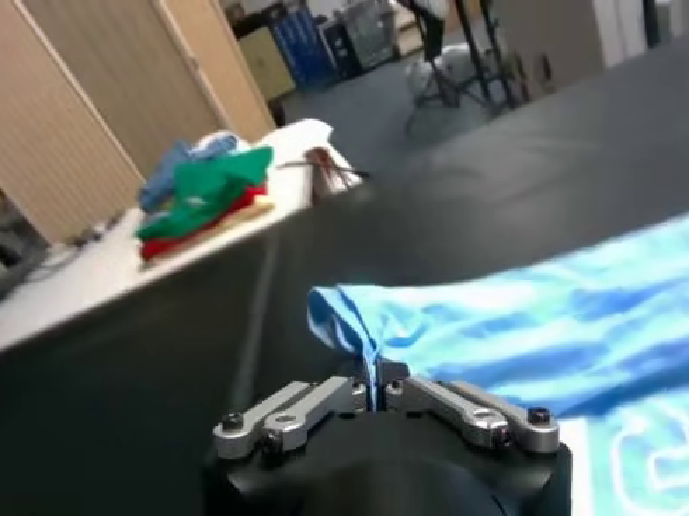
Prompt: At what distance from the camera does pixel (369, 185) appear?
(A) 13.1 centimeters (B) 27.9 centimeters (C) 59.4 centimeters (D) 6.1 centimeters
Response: (C) 59.4 centimeters

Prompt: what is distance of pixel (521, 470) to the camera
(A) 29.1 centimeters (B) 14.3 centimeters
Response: (B) 14.3 centimeters

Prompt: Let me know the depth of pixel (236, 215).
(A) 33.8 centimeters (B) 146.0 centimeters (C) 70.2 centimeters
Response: (C) 70.2 centimeters

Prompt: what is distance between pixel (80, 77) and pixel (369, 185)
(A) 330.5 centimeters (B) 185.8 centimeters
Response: (B) 185.8 centimeters

